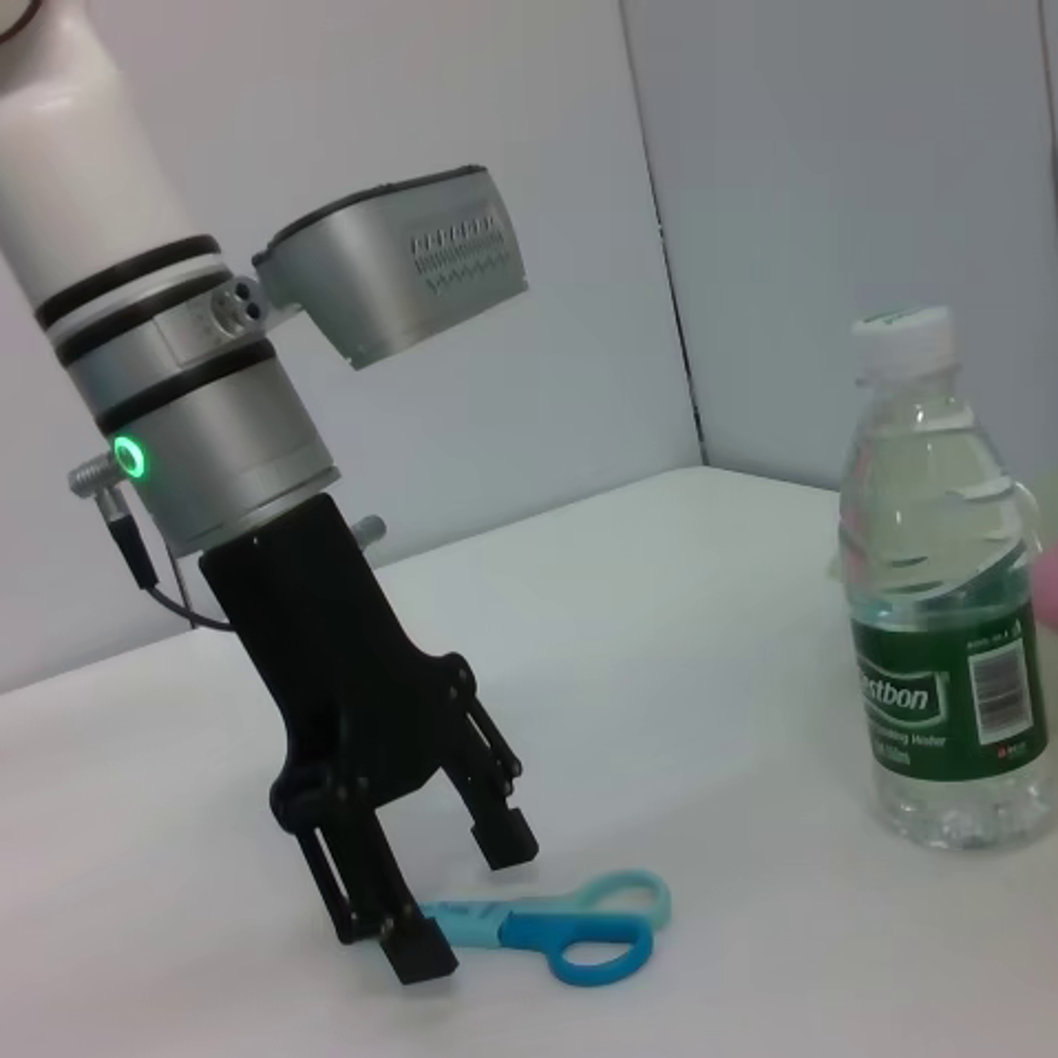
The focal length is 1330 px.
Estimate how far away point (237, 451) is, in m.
0.393
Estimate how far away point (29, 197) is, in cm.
37.4
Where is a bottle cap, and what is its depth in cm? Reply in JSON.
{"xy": [906, 343], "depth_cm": 41.3}
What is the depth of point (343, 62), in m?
0.883
